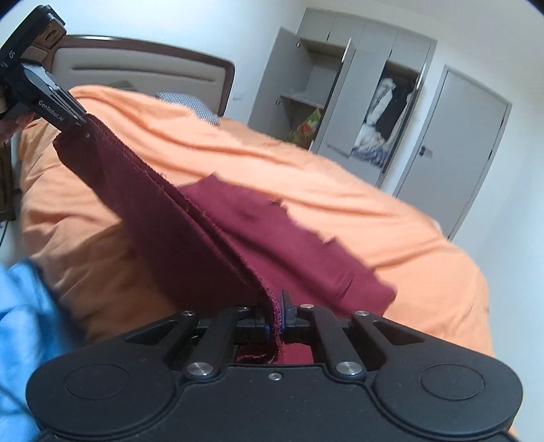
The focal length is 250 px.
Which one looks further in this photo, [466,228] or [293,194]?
[466,228]

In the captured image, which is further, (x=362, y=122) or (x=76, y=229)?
(x=362, y=122)

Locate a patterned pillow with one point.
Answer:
(189,104)

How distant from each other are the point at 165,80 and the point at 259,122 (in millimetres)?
1683

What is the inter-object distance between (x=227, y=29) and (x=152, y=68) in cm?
102.9

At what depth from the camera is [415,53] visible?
2013 millimetres

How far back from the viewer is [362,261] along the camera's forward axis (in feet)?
1.605

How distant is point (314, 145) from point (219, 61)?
1.403 metres

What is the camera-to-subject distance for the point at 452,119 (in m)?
2.082

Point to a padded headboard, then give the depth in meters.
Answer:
[143,73], 1.439 meters

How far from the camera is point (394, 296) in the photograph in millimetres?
424

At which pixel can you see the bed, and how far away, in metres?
[306,177], 0.894 metres

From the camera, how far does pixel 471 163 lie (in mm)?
2088

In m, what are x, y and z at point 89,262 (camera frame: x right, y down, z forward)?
(-0.259, 0.038, 0.284)

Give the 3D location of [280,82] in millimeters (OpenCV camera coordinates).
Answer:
(63, -2064, 2975)

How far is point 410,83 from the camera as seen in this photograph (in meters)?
2.348

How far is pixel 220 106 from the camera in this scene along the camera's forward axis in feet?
7.337

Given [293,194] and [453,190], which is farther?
[453,190]

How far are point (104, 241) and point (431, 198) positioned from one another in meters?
2.977

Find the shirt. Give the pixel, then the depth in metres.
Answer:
(299, 248), 0.451 metres

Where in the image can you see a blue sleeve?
(24, 320)

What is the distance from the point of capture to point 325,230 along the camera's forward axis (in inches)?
23.64
